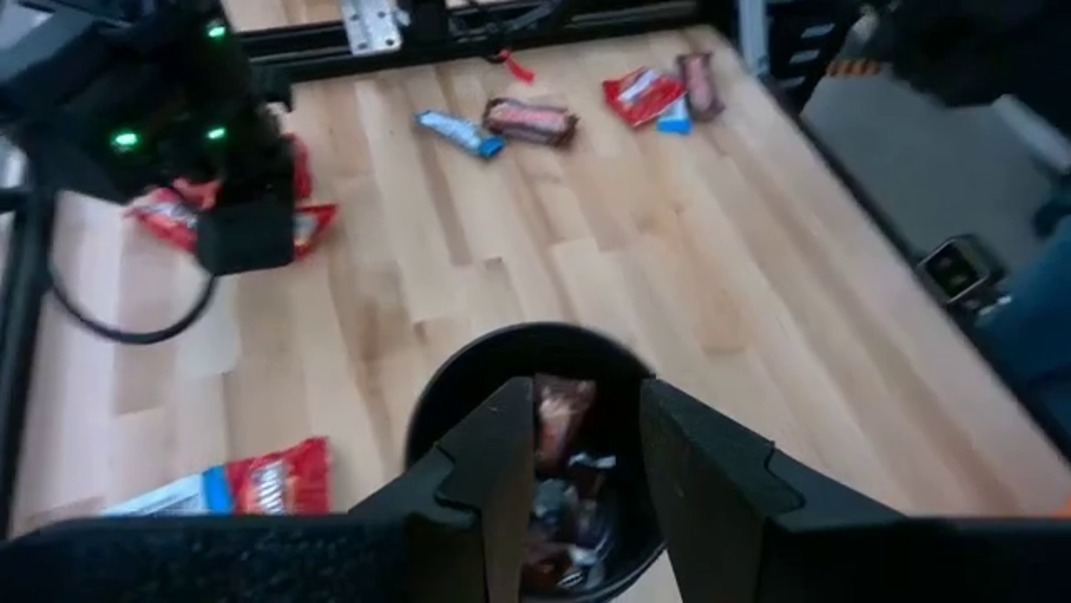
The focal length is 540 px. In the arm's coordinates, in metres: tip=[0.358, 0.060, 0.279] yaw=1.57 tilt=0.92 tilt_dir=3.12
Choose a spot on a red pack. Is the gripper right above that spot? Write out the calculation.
Red pack: pixel (280, 479)
Where the gripper would land: (547, 571)
Error right in the image ≈ -0.173 m
Error up in the image ≈ 0.053 m
Image right, in the arm's axes = (cos(yaw), sin(yaw)) = (cos(1.57), sin(1.57)) = (0.001, 1.000)
Image up, in the arm's axes = (-sin(yaw), cos(yaw)) = (-1.000, 0.001)
Move = error right × image right + error up × image up = -0.173 × (0.001, 1.000) + 0.053 × (-1.000, 0.001) = (-0.053, -0.173) m
Goal = tip + move = (0.358, 0.060) + (-0.053, -0.173) = (0.305, -0.113) m
Distance to move = √((-0.053)² + (-0.173)²) = 0.181 m
Lined up (within 0.02 m)? 0.181 ≥ 0.02, so no
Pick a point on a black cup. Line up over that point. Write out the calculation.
Black cup: pixel (553, 349)
Where the gripper would land: (547, 571)
Error right in the image ≈ 0.002 m
Error up in the image ≈ 0.114 m
Image right, in the arm's axes = (cos(yaw), sin(yaw)) = (cos(1.57), sin(1.57)) = (0.001, 1.000)
Image up, in the arm's axes = (-sin(yaw), cos(yaw)) = (-1.000, 0.001)
Move = error right × image right + error up × image up = 0.002 × (0.001, 1.000) + 0.114 × (-1.000, 0.001) = (-0.114, 0.002) m
Goal = tip + move = (0.358, 0.060) + (-0.114, 0.002) = (0.244, 0.062) m
Distance to move = √((-0.114)² + 0.002²) = 0.114 m
Lined up before moving (within 0.02 m)? 0.114 ≥ 0.02, so no
